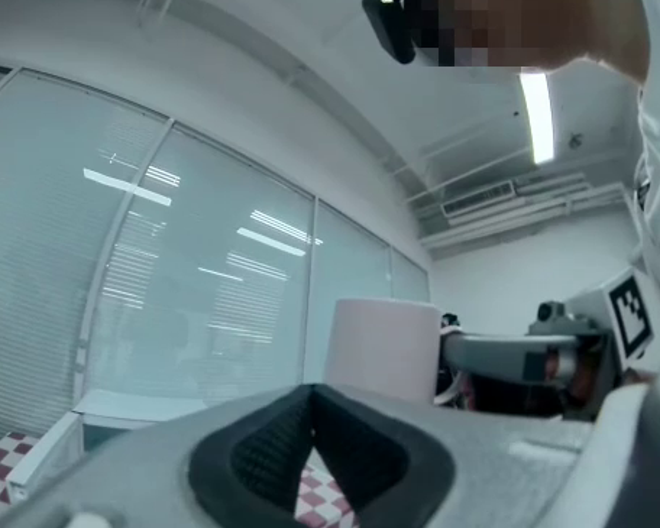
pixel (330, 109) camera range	2.3 meters
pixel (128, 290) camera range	0.8 meters
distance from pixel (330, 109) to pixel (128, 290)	2.7 meters
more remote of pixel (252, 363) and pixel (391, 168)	pixel (391, 168)
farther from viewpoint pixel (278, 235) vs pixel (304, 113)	pixel (304, 113)
